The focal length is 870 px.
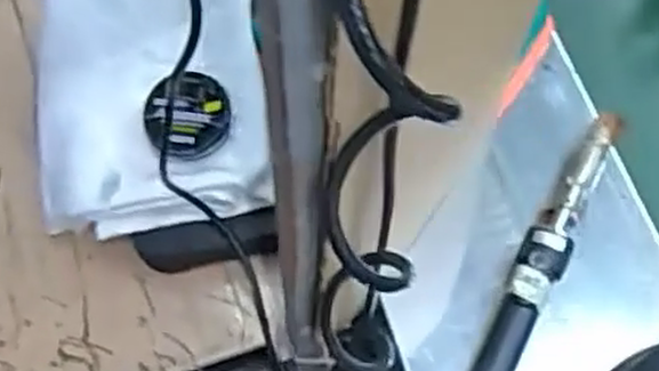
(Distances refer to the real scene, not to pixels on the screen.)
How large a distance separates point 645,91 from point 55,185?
606mm

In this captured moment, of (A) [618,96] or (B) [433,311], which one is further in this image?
(A) [618,96]

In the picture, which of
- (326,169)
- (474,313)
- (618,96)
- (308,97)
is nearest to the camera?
(308,97)

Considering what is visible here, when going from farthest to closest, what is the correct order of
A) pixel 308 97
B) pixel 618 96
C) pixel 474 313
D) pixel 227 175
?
pixel 618 96
pixel 474 313
pixel 227 175
pixel 308 97

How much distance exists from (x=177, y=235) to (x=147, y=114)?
0.101 m

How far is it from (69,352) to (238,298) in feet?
0.480

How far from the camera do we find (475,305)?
29.66 inches

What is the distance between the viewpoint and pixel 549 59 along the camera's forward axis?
779 millimetres

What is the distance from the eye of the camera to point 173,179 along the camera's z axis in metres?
0.689

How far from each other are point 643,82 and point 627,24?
67mm

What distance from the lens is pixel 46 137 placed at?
746 millimetres

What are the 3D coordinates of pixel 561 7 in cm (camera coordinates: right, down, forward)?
(25.6, -19.7, 96.9)

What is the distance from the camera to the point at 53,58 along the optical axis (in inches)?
30.00

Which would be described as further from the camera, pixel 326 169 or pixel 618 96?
pixel 618 96

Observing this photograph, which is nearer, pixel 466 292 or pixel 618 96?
pixel 466 292

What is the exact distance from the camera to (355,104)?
0.363 meters

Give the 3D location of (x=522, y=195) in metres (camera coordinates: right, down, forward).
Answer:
(0.163, 0.009, 0.731)

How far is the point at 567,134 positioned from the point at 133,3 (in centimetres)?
39.2

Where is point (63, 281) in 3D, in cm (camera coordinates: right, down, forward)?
(-22.9, 8.3, 74.1)

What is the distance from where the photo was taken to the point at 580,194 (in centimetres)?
68.3

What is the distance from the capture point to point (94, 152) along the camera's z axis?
72.0 centimetres

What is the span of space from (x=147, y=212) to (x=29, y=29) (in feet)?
0.901

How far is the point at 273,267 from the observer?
0.739 meters
